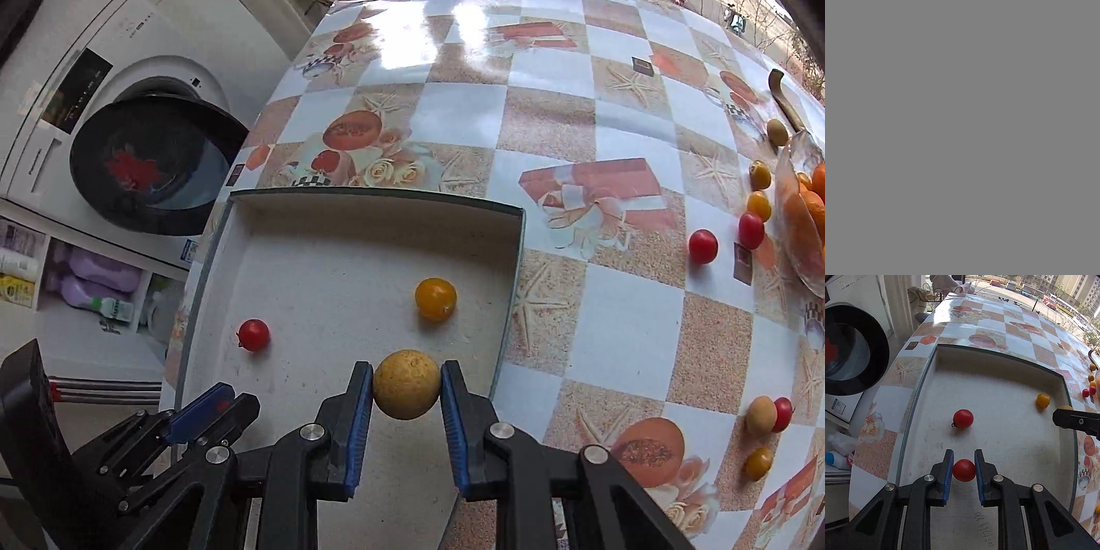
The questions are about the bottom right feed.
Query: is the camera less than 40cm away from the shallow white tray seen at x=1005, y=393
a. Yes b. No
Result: a
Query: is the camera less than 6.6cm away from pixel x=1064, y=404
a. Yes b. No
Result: b
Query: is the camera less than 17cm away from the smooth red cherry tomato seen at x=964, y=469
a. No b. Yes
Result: b
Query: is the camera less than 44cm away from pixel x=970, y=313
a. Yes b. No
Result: a
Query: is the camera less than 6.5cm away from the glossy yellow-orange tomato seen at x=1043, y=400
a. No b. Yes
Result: a
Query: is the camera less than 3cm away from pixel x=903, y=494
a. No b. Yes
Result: a
